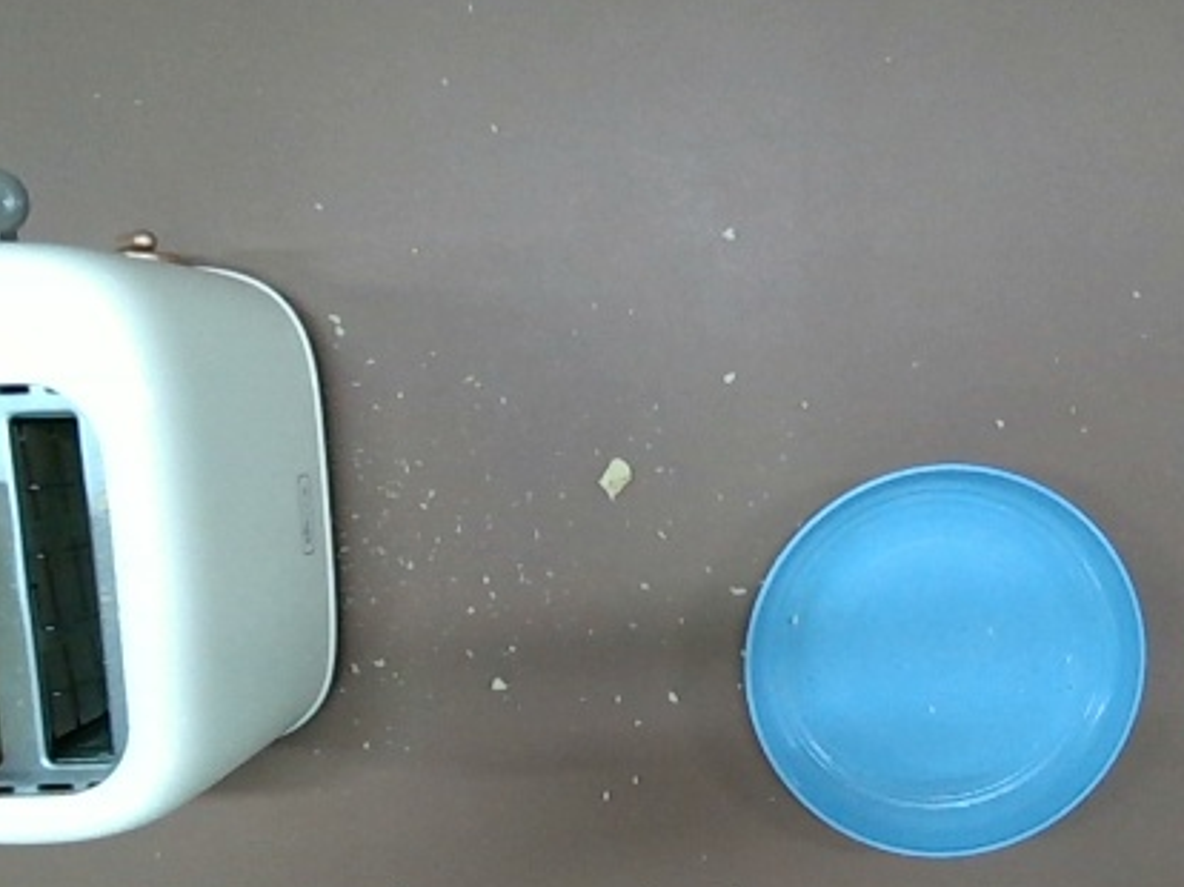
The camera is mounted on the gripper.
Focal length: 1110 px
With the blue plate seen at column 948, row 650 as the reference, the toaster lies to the left in the picture.
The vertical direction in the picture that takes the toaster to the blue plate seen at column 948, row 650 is down.
